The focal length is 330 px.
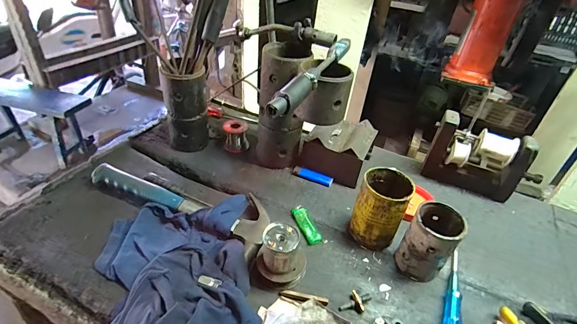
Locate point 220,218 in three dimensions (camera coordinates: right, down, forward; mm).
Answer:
(-109, 91, 528)

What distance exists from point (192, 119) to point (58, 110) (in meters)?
2.03

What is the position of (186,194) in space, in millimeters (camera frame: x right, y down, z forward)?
(-184, 59, 589)

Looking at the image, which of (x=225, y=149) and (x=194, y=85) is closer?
(x=194, y=85)

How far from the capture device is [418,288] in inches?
19.27

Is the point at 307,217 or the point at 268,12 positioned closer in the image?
the point at 307,217

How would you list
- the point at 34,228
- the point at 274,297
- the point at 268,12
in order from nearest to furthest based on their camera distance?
1. the point at 274,297
2. the point at 34,228
3. the point at 268,12

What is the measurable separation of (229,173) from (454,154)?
17.41 inches

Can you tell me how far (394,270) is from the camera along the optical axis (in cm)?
51.0

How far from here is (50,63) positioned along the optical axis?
7.553 ft

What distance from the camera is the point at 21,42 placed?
7.120 feet

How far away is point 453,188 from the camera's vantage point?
682 millimetres

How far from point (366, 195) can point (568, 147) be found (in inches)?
35.40

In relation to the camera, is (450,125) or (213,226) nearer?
(213,226)

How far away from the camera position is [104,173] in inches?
22.76

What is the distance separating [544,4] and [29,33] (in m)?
2.76

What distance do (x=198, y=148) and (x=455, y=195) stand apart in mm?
544

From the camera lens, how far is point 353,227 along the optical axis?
539 millimetres

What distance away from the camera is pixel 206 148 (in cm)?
71.7

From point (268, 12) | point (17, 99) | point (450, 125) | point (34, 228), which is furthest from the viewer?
point (17, 99)

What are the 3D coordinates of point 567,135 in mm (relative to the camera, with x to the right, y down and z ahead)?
(843, -79, 991)

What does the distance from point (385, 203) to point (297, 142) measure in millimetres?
248

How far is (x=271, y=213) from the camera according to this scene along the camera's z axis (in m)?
0.59
